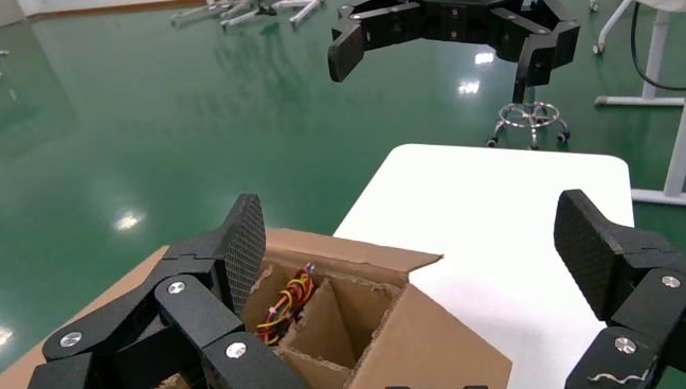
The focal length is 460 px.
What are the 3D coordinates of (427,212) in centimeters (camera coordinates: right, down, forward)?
(18.6, 3.9, 100.9)

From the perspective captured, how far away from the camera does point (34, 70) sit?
16.399 ft

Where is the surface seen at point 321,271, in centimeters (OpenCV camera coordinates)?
(-2.3, 8.5, 51.6)

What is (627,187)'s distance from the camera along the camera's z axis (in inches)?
37.82

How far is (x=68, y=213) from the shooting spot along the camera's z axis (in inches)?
106.05

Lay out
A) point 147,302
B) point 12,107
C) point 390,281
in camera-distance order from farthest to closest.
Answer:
1. point 12,107
2. point 390,281
3. point 147,302

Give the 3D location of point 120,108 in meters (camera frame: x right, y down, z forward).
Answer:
(-1.806, -0.702, 3.860)

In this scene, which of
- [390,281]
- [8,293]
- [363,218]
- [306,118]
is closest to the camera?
[390,281]

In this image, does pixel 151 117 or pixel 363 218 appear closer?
pixel 363 218

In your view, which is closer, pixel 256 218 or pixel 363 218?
pixel 256 218

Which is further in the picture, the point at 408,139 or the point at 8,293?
the point at 408,139

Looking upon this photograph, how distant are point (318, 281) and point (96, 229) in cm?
238.4

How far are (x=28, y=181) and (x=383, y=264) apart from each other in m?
3.296

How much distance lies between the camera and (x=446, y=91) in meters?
3.238

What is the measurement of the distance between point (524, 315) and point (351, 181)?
1.814 m

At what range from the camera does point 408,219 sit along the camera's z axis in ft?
3.268

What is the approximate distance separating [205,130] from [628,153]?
8.666 ft

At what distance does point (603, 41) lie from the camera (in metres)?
3.281

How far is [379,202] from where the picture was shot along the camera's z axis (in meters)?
1.070

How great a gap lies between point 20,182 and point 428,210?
3.036m

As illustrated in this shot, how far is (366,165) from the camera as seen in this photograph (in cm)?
260.4

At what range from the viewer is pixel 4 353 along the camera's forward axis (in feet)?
6.333

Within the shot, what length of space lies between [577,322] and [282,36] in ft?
15.317
